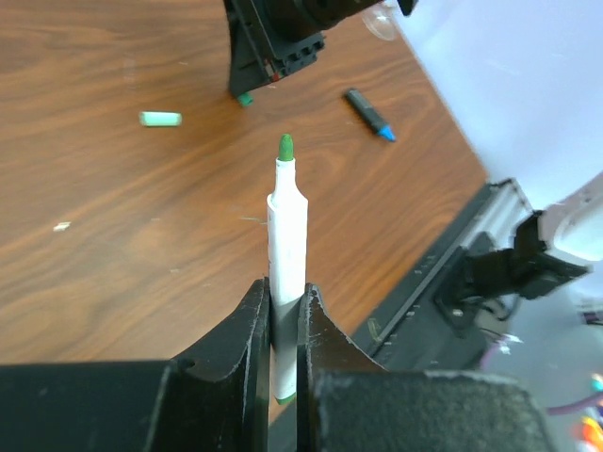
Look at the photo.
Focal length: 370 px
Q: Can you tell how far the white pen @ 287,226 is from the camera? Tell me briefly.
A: Roughly 11.0 cm.
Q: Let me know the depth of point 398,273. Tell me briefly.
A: Approximately 46.2 cm.
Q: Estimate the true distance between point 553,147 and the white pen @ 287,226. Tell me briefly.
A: Looks like 71.8 cm.
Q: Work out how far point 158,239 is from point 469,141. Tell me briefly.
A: Somewhere around 59.8 cm.
